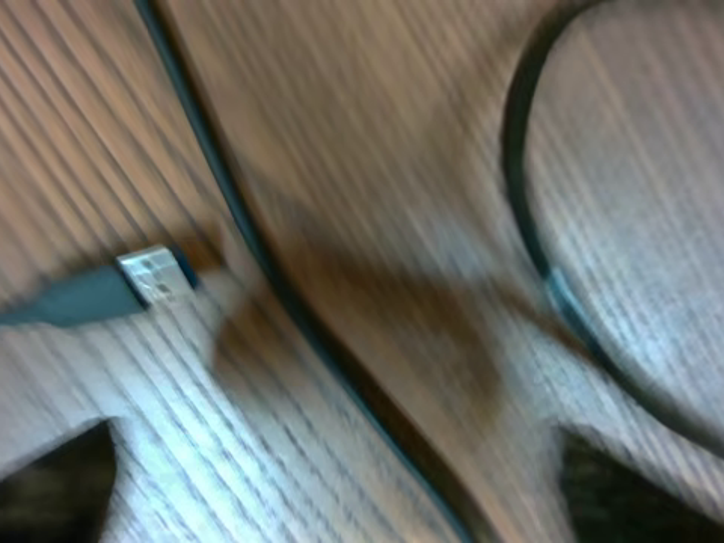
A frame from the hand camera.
[request] Is the camera closer to the surface at (12, 518) than to the surface at (602, 142)? Write 1 for yes and 0 for no.
[reply] 1
[request] I'd like the distance from the camera to the surface at (195, 433).
[reply] About 119 mm.
[request] how about the surface at (36, 30), is it farther than 200 mm from the camera
Write 1 for yes and 0 for no.
[reply] 0
[request] Tell me the distance between the surface at (12, 518) and the surface at (36, 30).
[reply] About 102 mm.
[request] What's the range from the camera to the surface at (714, 489)?
[reply] About 116 mm.
[request] If you stretched a string from the surface at (602, 142) straight to the surface at (714, 489), how long would it be?
[reply] About 84 mm.
